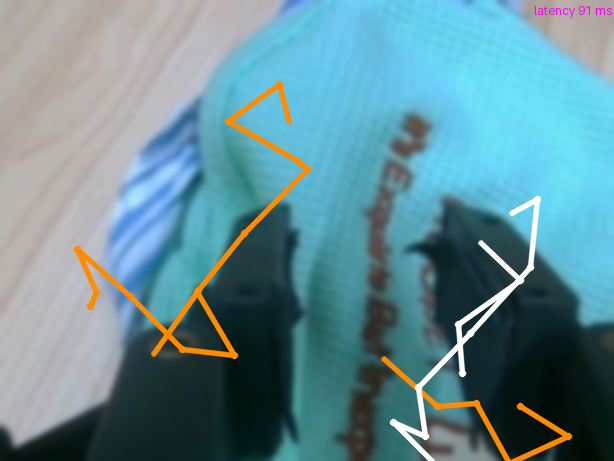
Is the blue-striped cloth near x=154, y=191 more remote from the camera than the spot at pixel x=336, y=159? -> Yes.
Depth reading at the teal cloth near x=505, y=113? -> About 142 mm.
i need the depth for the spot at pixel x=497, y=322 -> About 78 mm.
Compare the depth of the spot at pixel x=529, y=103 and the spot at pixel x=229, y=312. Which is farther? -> The spot at pixel x=529, y=103.
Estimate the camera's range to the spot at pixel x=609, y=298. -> About 126 mm.
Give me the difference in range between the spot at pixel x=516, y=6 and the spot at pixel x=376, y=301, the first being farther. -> About 50 mm.
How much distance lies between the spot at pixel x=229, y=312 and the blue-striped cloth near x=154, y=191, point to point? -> About 85 mm.
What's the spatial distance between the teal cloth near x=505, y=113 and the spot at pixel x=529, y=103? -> About 7 mm.
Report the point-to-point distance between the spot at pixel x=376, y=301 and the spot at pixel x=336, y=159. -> About 33 mm.
